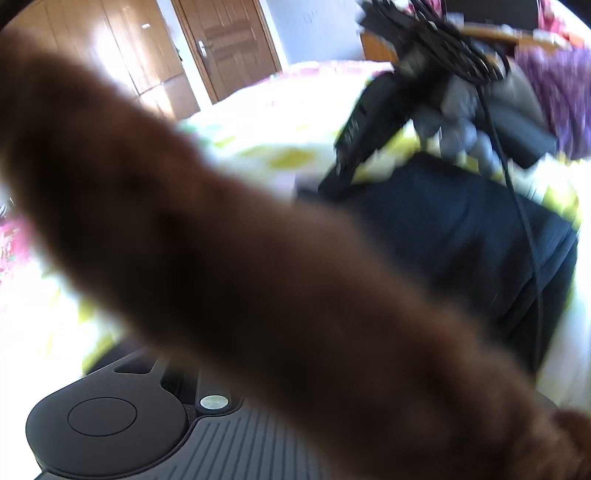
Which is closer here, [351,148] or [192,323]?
[192,323]

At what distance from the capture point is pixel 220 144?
0.507 meters

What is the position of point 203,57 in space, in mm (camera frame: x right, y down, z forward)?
(-927, -1946, 2107)

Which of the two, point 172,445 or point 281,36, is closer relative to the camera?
point 172,445

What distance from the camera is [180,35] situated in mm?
1865

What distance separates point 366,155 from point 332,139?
0.195 m

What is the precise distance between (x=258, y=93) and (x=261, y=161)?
2.045ft

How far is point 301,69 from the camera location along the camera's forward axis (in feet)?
3.473

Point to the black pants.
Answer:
[443,236]

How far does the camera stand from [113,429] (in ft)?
0.127

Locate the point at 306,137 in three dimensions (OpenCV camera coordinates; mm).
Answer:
(14, -186, 414)

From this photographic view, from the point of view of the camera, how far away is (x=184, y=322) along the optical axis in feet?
0.209

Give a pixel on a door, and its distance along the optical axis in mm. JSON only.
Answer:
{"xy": [229, 44], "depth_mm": 2174}

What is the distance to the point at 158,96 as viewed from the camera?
1684 mm

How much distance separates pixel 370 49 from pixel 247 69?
1.646 m

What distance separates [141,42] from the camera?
136.3 centimetres

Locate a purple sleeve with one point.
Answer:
[561,81]

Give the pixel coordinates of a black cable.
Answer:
[528, 236]

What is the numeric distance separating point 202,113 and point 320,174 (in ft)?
2.780

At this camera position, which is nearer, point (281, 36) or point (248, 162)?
point (248, 162)

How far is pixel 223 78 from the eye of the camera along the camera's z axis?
92.31 inches
